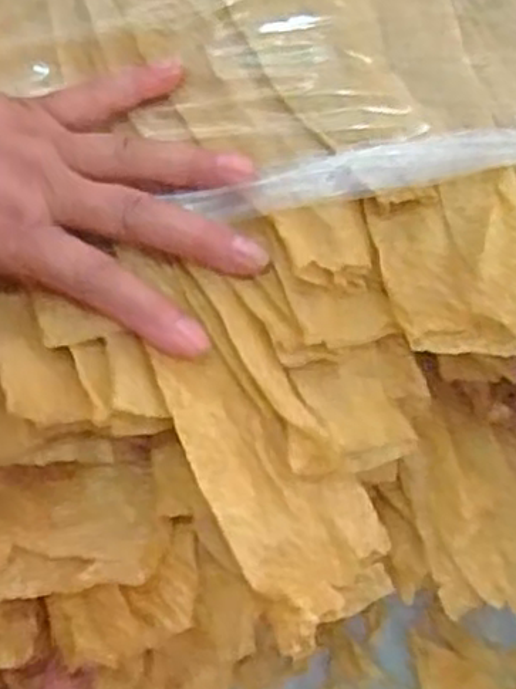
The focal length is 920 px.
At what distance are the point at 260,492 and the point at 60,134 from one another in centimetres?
16.2

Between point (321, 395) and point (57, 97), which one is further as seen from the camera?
point (57, 97)

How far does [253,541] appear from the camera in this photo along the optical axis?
330 millimetres

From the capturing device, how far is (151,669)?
1.352ft

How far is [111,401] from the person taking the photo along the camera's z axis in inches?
13.43

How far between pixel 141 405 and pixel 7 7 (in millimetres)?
207

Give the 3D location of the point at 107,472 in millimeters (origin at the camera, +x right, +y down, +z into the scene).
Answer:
(-59, 50, 377)

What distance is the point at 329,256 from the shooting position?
0.342m

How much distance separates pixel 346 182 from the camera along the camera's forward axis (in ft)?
1.165

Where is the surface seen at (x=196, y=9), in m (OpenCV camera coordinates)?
(-0.027, -0.148, 0.398)

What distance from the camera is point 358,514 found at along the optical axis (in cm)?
33.8

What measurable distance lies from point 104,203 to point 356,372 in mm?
117

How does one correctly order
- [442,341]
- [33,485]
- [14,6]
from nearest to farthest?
[442,341], [33,485], [14,6]

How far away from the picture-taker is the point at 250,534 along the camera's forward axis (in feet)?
1.086

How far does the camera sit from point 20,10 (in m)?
0.418

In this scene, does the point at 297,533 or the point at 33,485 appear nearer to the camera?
the point at 297,533

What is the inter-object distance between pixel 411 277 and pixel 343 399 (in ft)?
0.176

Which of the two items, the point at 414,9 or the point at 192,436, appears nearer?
the point at 192,436

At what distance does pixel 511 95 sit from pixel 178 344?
7.09 inches

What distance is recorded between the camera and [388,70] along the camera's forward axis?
1.241 ft

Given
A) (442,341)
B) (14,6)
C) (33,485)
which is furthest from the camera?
(14,6)

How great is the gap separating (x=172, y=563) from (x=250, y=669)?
14.9 centimetres

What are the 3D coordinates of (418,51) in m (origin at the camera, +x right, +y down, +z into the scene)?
(0.069, -0.127, 0.384)
